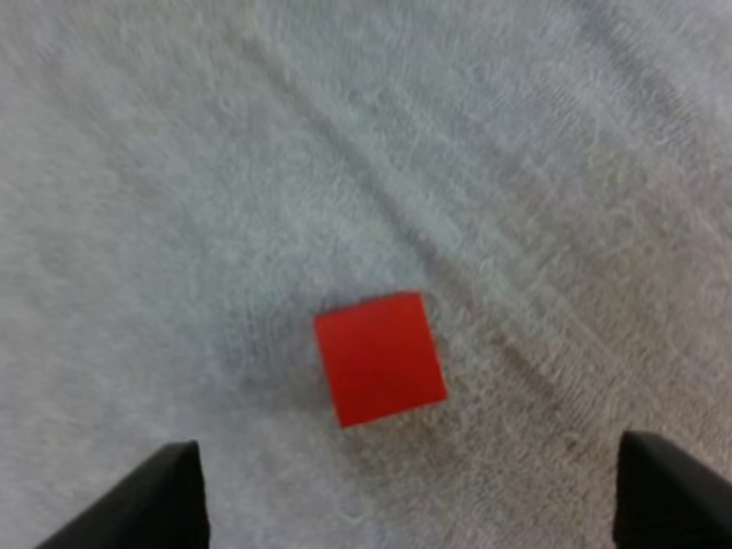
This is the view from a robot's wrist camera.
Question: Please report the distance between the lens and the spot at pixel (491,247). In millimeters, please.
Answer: 280 millimetres

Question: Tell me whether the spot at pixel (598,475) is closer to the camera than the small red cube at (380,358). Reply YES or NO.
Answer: NO

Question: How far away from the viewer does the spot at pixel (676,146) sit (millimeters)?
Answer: 280 millimetres

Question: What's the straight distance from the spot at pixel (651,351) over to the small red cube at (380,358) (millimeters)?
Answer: 118 millimetres

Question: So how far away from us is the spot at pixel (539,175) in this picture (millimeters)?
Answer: 279 millimetres

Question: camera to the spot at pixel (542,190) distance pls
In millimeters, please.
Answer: 279 millimetres

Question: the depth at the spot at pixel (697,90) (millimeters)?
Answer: 279 millimetres

